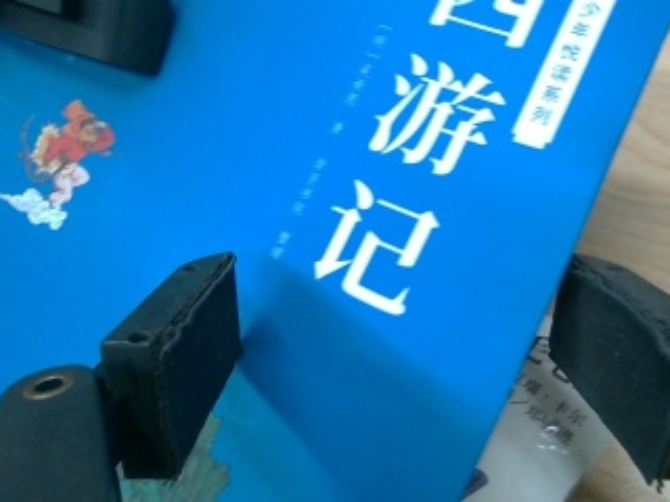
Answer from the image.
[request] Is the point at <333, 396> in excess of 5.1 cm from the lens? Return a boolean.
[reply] True
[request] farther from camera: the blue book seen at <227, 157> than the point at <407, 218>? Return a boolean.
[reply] True
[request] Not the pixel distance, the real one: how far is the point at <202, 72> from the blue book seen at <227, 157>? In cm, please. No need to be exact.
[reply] That's roughly 3 cm.
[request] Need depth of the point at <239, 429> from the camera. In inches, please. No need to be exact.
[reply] Approximately 4 in.
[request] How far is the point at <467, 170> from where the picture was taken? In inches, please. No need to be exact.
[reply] 4 in.
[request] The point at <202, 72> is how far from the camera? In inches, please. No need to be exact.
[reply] I'd say 6 in.
